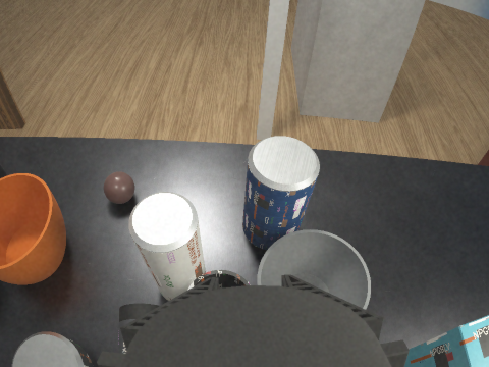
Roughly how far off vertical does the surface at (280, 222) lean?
0 degrees

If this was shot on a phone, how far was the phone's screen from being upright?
52 degrees

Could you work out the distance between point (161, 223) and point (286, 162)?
12 cm

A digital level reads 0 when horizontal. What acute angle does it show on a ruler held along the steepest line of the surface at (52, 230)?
89 degrees

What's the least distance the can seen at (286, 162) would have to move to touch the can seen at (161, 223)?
6 cm

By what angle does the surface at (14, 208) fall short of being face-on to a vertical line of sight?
75 degrees

